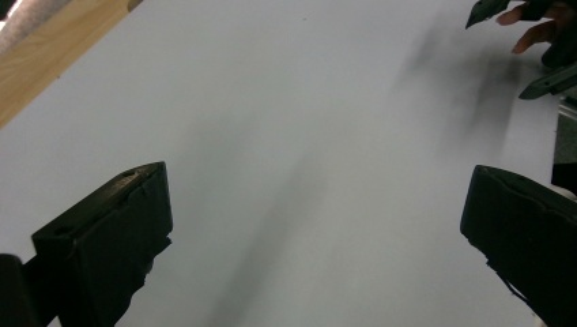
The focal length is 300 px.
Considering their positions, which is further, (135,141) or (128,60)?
(128,60)

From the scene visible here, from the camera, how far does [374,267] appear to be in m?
0.253

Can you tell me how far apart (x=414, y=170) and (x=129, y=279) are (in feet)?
0.915

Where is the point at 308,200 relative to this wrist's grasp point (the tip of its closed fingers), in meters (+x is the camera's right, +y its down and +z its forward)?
(0.008, 0.027, 0.158)

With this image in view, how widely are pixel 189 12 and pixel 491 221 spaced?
0.384 m

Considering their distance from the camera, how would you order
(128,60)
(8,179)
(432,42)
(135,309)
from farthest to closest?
1. (432,42)
2. (128,60)
3. (8,179)
4. (135,309)

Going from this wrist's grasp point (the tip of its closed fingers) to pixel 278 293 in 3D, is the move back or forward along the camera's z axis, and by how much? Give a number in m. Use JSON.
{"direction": "forward", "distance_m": 0.124}

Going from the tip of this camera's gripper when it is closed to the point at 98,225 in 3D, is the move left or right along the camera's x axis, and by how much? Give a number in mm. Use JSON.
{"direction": "left", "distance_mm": 49}

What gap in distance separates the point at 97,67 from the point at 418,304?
0.386 m

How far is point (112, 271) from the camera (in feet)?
0.209

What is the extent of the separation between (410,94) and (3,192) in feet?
1.320

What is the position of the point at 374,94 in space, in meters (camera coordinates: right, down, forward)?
(0.096, -0.077, 0.329)

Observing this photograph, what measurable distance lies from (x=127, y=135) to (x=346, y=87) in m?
0.232

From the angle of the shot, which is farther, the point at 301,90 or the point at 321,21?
the point at 321,21

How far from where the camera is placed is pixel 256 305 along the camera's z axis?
232mm

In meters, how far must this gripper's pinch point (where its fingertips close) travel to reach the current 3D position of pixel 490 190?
0.057

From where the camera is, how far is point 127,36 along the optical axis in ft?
1.091

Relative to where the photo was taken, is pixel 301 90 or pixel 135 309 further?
pixel 301 90

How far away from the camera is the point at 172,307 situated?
0.226m

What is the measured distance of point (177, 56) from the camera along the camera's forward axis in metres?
0.328

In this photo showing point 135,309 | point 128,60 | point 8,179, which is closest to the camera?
point 135,309

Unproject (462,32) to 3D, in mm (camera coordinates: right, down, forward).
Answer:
(226, -172, 382)

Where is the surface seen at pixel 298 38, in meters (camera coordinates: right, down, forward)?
(0.012, -0.150, 0.354)

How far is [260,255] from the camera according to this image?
0.248m

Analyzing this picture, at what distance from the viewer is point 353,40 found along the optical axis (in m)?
0.360

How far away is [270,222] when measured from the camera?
10.26 inches

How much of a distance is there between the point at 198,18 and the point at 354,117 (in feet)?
0.732
